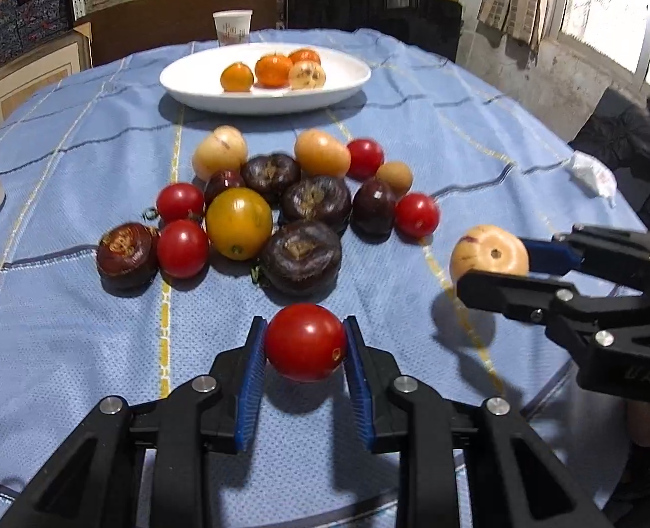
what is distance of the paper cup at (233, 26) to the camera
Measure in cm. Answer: About 40.8 cm.
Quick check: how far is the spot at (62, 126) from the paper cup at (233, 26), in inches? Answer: 13.1 in
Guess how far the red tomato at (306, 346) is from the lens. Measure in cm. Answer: Around 10.1 cm.
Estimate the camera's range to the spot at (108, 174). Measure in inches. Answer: Around 8.2 in.
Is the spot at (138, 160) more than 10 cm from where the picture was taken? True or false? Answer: true
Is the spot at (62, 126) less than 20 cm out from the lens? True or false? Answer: false
